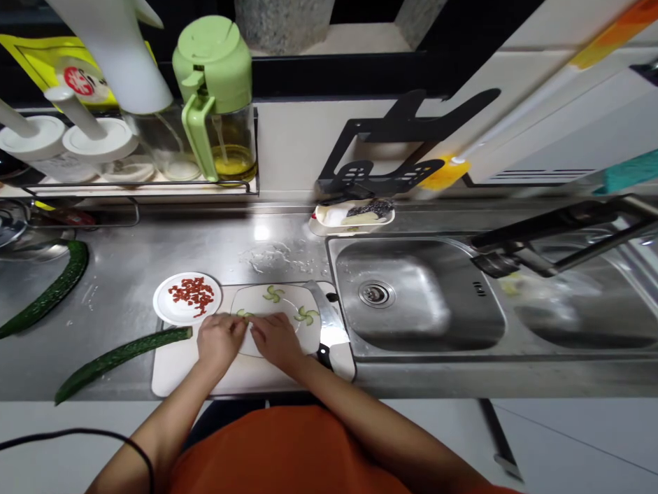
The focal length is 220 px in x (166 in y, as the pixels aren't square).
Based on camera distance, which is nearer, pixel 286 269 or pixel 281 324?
pixel 281 324

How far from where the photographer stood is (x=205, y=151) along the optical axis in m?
0.183

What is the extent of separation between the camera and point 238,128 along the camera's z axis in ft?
0.774

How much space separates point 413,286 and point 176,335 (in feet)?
2.318

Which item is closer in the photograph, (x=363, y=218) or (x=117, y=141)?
(x=117, y=141)

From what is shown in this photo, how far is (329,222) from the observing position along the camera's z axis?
0.563 m

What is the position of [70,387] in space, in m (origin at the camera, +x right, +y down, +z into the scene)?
(-0.458, 0.349, 0.284)

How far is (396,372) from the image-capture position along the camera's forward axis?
51.9cm

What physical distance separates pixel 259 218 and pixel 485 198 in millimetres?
598

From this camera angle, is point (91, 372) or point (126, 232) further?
point (126, 232)

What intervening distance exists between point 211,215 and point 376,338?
0.653 meters

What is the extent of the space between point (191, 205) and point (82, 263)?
0.325m

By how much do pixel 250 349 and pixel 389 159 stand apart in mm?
553

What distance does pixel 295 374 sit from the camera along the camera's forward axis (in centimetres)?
36.0

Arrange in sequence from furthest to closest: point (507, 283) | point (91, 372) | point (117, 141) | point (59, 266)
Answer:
1. point (507, 283)
2. point (59, 266)
3. point (91, 372)
4. point (117, 141)

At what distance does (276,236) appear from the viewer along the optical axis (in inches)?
22.24

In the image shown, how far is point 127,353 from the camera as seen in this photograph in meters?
0.328

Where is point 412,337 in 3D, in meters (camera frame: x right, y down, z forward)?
(0.212, 0.334, 0.747)

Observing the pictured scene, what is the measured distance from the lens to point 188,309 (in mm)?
410

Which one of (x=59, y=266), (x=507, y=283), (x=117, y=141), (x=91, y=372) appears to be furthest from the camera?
(x=507, y=283)

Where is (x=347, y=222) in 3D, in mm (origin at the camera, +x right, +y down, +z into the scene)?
(37, -79, 573)

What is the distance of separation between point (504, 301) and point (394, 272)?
0.795 ft

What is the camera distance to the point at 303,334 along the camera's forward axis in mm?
469
